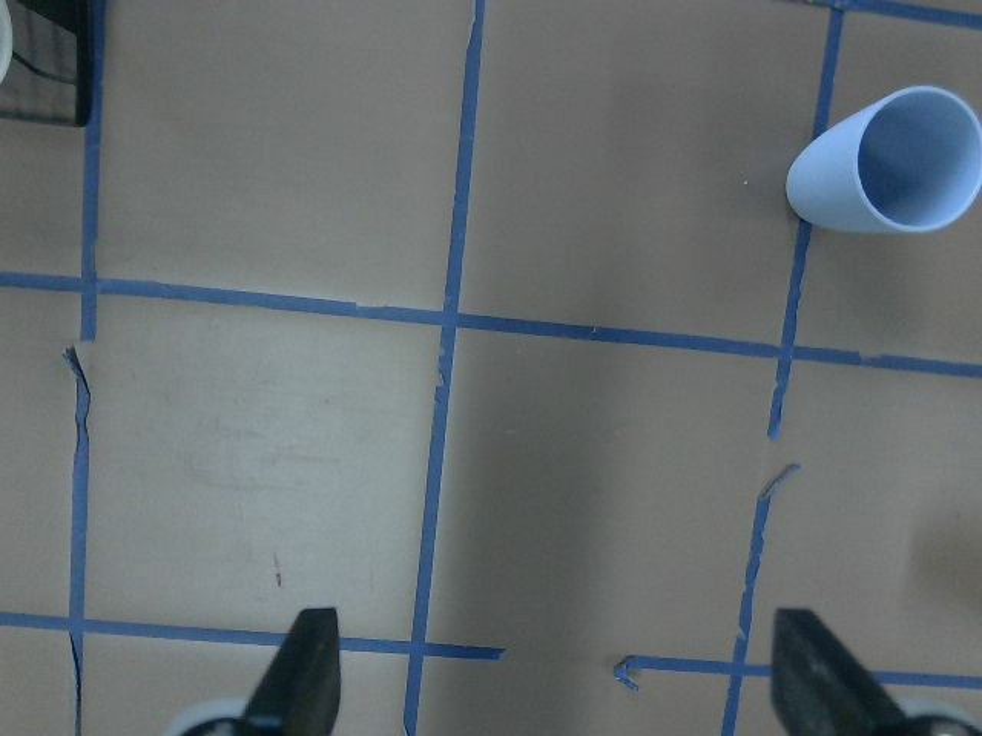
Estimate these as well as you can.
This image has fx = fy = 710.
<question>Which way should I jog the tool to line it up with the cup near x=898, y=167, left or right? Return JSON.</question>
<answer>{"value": "right"}</answer>
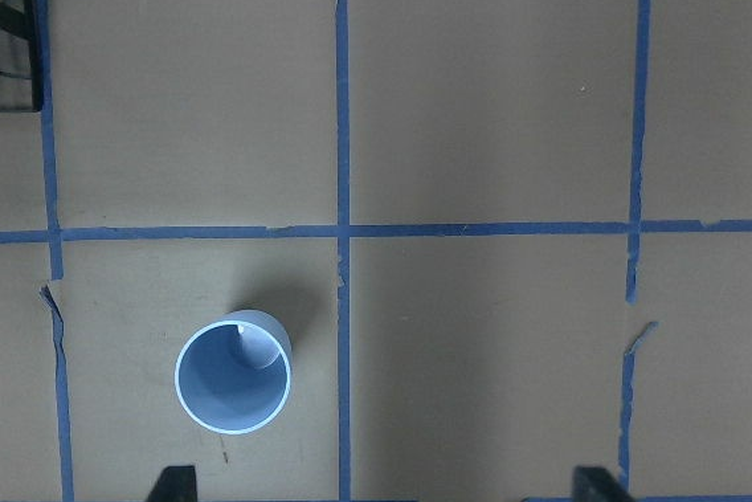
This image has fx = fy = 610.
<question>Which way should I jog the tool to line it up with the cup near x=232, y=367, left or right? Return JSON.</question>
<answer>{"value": "left"}</answer>
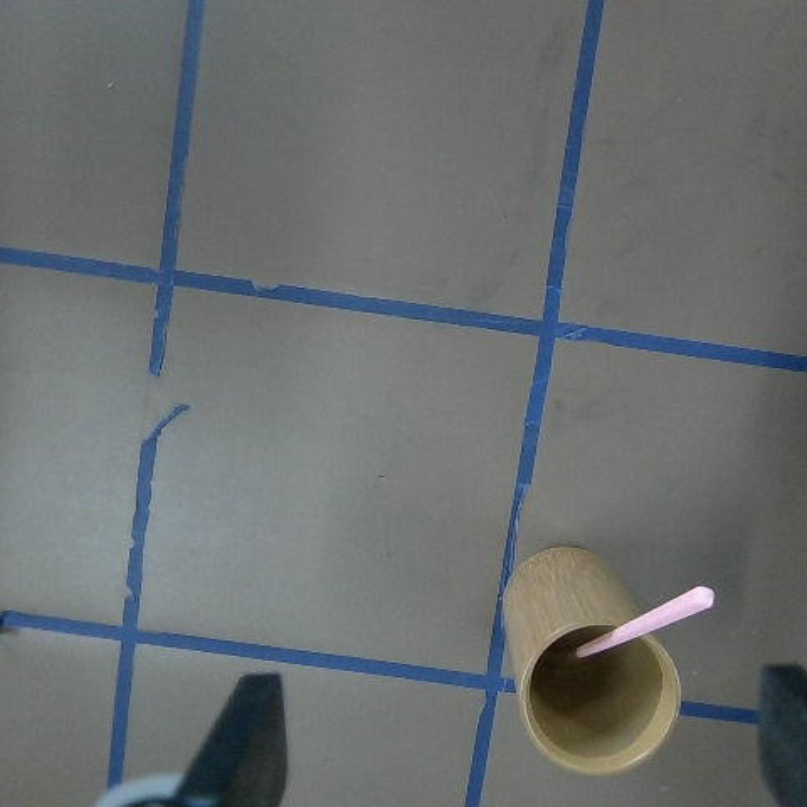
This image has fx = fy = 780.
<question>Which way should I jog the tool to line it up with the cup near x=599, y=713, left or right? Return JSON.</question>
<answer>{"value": "right"}</answer>
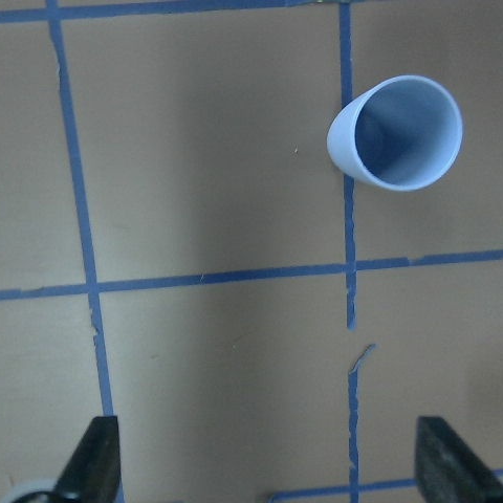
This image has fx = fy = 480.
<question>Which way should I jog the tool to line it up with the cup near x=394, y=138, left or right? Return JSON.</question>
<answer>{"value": "right"}</answer>
